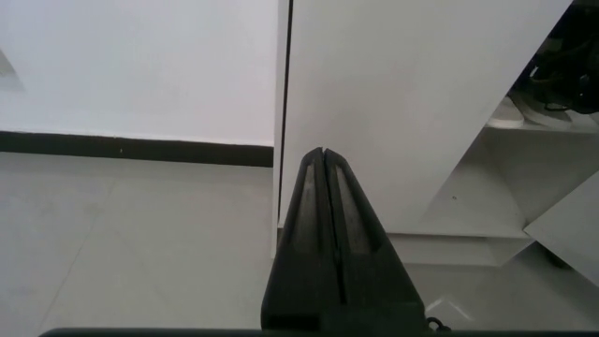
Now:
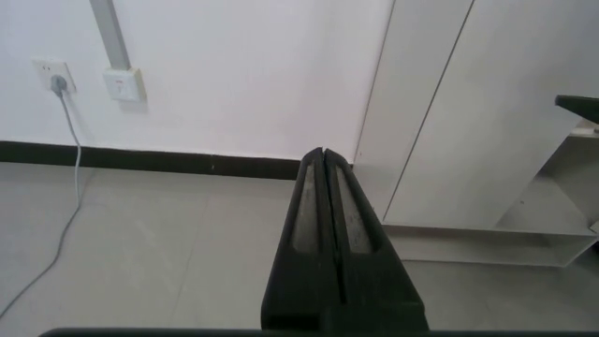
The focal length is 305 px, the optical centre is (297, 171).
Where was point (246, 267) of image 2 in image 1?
[132, 268]
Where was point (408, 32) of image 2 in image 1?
out of view
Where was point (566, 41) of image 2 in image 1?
out of view
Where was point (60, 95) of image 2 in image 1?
out of view
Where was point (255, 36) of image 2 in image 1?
out of view
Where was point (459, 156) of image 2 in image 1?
hidden
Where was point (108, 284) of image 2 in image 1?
out of view
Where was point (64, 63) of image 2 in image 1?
out of view
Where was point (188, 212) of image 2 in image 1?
[81, 201]
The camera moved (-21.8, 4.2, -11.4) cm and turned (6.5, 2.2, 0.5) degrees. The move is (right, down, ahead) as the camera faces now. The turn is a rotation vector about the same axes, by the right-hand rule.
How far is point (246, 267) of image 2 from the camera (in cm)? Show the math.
Match in image 1: (132, 268)
Lens distortion: small
With the camera's turn undone = (132, 268) rotated by (-6.5, -2.2, -0.5) degrees = (110, 312)
Parallax in x = 110 - 246 = -136 px
Pixels from centre = 110 - 297 = -187 px
Depth = (focal length * move right - pixels from centre * move ahead) / parallax = (305 * (-21.8) - (-187) * (-11.4)) / (-136) = (-6649 - 2131.8) / (-136) = -8780.8 / (-136) = 64.6 cm
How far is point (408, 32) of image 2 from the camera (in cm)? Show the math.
Match in image 1: out of view, so can't triangulate
Depth: about 48.6 cm
